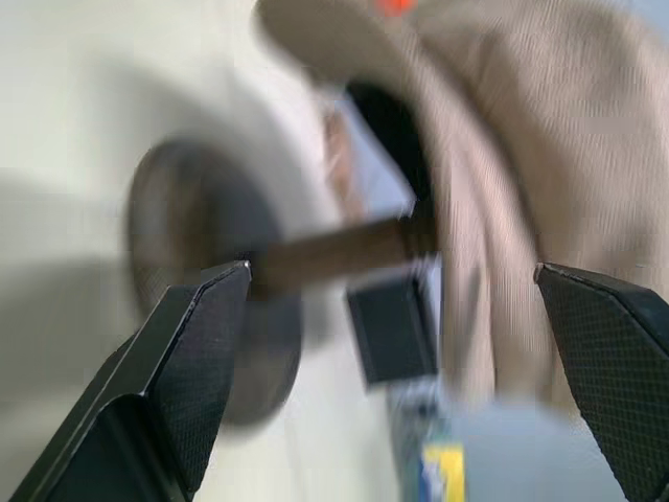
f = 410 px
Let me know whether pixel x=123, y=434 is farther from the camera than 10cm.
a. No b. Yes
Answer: a.
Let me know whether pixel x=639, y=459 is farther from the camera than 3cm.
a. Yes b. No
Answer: a.
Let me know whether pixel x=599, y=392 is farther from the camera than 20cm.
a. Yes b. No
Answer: b.
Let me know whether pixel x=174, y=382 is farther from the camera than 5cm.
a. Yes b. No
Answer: a.
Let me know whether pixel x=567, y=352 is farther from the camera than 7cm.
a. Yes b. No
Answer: a.
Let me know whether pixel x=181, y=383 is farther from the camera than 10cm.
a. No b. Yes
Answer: a.
